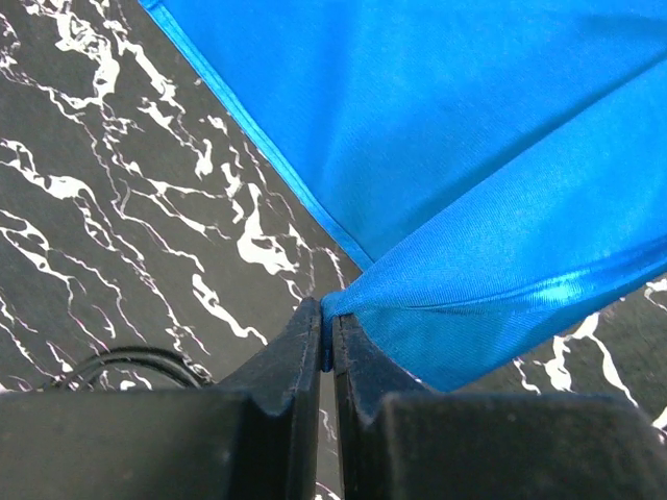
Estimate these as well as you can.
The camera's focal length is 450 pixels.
(1) When you look at this photo, can you tell me which of the two, the point at (x=273, y=359) or the point at (x=120, y=69), is positioned farther away from the camera that took it? Answer in a sentence.
Solution: Between the point at (x=273, y=359) and the point at (x=120, y=69), the one lying at greater depth is the point at (x=120, y=69).
(2) When you look at this photo, can you tell me which of the two, the point at (x=208, y=309) or the point at (x=343, y=243), is positioned farther away from the camera that took it? Answer in a sentence.
Solution: Between the point at (x=208, y=309) and the point at (x=343, y=243), the one lying at greater depth is the point at (x=208, y=309).
(3) When you look at this photo, can you tell me which of the two, the point at (x=434, y=68) or the point at (x=25, y=334), is positioned farther away from the camera that took it? Answer in a sentence.
Solution: Between the point at (x=434, y=68) and the point at (x=25, y=334), the one lying at greater depth is the point at (x=25, y=334).
(4) please estimate depth for the point at (x=316, y=289)
Tell me briefly.
Solution: The depth of the point at (x=316, y=289) is 0.281 metres.
(5) In the actual world, the point at (x=434, y=68) is how far from the point at (x=343, y=243)? Answer in a sentence.
Solution: distance from the point at (x=434, y=68) to the point at (x=343, y=243) is roughly 0.101 metres
